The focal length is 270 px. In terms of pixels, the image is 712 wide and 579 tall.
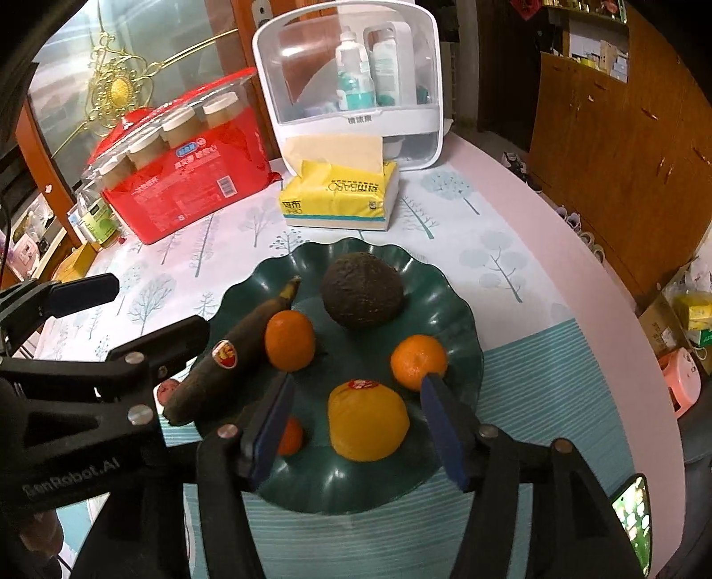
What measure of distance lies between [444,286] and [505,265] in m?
0.097

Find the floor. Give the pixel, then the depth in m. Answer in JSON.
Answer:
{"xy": [550, 199], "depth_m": 1.431}

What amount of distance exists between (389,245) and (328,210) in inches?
3.77

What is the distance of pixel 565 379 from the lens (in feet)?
0.586

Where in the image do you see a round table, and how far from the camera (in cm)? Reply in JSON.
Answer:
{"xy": [556, 250], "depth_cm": 26.3}

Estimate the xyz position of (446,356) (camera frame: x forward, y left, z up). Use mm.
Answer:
(182, -63, -35)

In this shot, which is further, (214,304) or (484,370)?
(214,304)

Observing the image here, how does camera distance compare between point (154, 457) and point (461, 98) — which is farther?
point (461, 98)

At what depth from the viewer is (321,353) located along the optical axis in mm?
220

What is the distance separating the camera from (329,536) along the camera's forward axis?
0.140 metres

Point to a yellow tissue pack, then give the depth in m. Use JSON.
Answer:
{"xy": [341, 196], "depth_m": 0.283}

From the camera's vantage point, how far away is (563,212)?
1263 millimetres

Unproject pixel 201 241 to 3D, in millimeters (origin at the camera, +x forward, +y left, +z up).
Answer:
(359, 238, 99)

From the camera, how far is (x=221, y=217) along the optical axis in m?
0.391

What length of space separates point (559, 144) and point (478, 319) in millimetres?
1837

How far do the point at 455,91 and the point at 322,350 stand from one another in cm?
311.8

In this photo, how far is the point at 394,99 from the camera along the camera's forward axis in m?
0.299

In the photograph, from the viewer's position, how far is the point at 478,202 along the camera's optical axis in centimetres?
32.8

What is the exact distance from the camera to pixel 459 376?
0.181 m
